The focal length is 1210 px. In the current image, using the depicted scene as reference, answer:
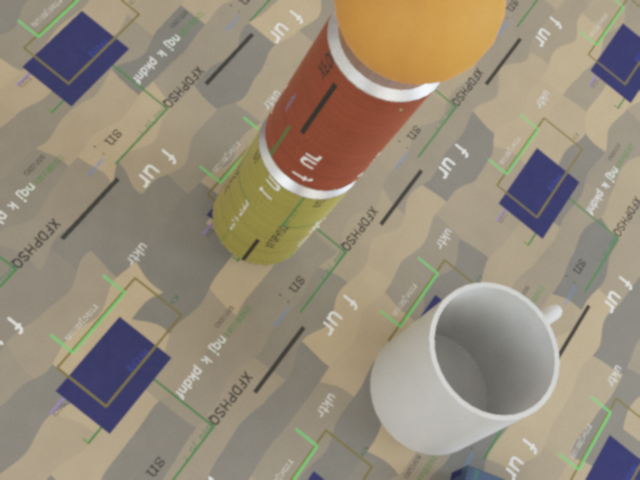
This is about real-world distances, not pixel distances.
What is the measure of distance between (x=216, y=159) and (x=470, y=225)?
7.62 inches

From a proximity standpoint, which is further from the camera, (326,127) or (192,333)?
(192,333)

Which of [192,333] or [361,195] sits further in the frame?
[361,195]

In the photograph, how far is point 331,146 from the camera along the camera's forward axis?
2.156ft

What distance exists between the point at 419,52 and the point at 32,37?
0.366 m

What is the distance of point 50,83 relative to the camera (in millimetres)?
816

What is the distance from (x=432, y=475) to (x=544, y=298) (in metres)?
0.165

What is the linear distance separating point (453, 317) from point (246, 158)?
0.591ft

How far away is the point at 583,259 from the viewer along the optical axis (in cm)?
90.6

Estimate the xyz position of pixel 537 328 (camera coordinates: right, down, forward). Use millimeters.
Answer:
(137, 56, 763)

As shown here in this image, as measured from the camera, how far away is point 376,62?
0.569 meters

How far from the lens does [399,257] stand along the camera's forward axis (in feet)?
2.804

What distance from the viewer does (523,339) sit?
78.0 centimetres

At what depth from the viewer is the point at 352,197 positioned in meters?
0.860

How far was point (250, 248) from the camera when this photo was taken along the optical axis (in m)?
0.790

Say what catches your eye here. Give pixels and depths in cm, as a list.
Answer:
- can (336,115): 63.1 cm

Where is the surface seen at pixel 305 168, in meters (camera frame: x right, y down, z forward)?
(-0.008, -0.041, 0.686)

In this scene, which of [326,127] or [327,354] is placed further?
[327,354]
